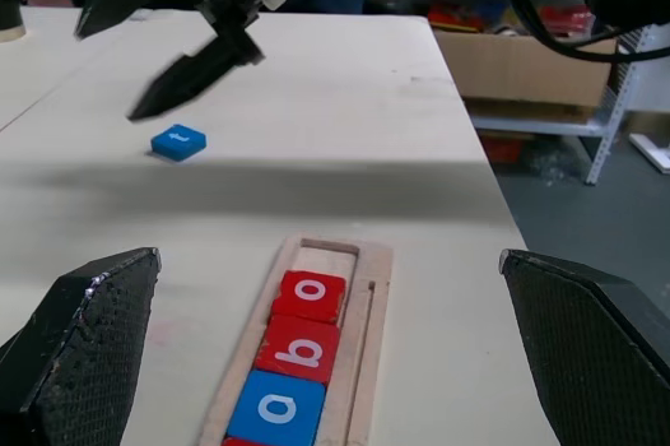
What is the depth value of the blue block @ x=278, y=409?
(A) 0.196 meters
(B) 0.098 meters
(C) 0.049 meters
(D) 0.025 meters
A
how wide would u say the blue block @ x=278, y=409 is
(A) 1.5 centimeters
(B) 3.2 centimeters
B
